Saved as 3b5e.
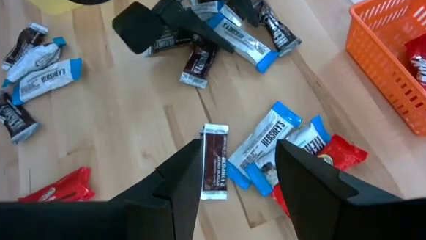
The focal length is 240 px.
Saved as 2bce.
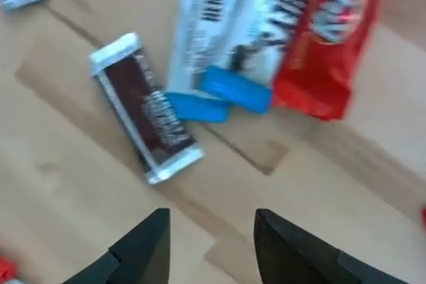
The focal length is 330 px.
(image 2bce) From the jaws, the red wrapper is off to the right as seen in the photo.
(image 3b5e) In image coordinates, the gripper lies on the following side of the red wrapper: right.
